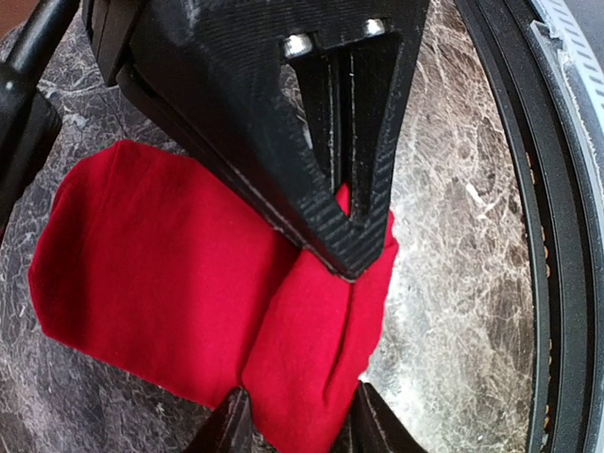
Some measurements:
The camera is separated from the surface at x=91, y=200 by 10.6 centimetres.
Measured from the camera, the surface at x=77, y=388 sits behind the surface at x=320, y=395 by 2.1 centimetres.
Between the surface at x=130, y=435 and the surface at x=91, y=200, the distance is 9.0 centimetres.
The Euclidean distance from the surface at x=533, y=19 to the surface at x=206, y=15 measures 23.9 centimetres.
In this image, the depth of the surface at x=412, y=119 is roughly 12.3 centimetres.
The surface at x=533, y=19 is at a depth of 14.7 centimetres.
